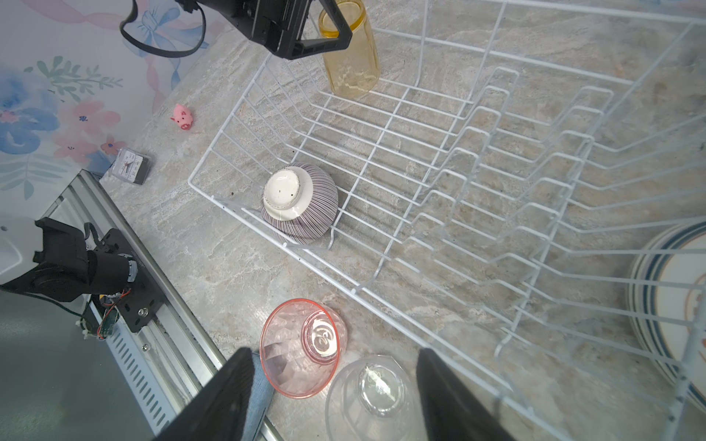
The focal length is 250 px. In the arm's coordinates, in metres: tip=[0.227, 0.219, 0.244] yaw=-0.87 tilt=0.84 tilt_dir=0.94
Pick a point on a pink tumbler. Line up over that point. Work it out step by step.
Pink tumbler: pixel (305, 336)
Where the gripper would land: (380, 328)
Error right in the image ≈ -0.099 m
Error up in the image ≈ -0.009 m
Image right, in the arm's axes = (cos(yaw), sin(yaw)) = (cos(-0.87), sin(-0.87)) = (0.645, -0.764)
Image up, in the arm's axes = (-sin(yaw), cos(yaw)) = (0.764, 0.645)
Move = error right × image right + error up × image up = -0.099 × (0.645, -0.764) + (-0.009) × (0.764, 0.645) = (-0.071, 0.070) m
New position = tip + move = (0.227, 0.219) + (-0.071, 0.070) = (0.156, 0.289) m
Distance to move = √((-0.071)² + 0.070²) = 0.100 m
Lined up to begin with (within 0.02 m)? 0.100 ≥ 0.02, so no
